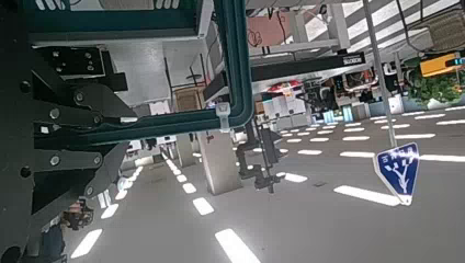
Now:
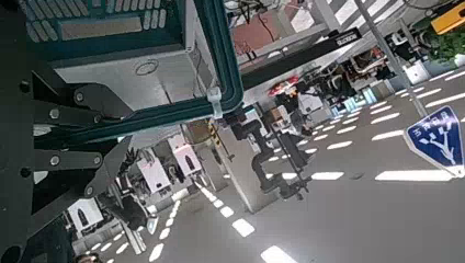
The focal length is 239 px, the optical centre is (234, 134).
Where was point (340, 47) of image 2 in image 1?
[344, 66]
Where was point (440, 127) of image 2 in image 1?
[404, 159]
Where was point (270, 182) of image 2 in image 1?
[248, 170]
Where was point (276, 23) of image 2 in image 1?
[292, 24]
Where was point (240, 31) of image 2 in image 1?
[258, 21]
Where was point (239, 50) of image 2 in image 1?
[251, 40]
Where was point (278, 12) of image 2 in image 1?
[296, 14]
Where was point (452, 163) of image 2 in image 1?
[403, 192]
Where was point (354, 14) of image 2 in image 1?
[360, 36]
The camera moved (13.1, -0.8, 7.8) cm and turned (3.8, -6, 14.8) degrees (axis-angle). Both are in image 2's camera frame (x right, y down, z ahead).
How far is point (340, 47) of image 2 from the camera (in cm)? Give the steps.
In image 1: (344, 66)
Lens distortion: small
With the camera's turn undone = (344, 66) rotated by (-3.8, 6, -14.8) degrees = (353, 50)
Parallax in x = 353 - 340 = 13 px
Pixels from centre = 353 - 234 = 119 px
Depth = (focal length * move right - pixels from centre * move ahead) / parallax = (239 * 13.1 - 119 * 7.8) / 13 = (3130.9 - 928.2) / 13 = 2202.7 / 13 = 169.4 cm
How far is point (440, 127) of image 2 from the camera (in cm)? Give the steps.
In image 1: (404, 159)
Lens distortion: small
With the camera's turn undone = (404, 159) rotated by (-3.8, 6, -14.8) degrees = (448, 126)
Parallax in x = 448 - 440 = 8 px, too small to triangulate
Depth ≈ 173.3 cm
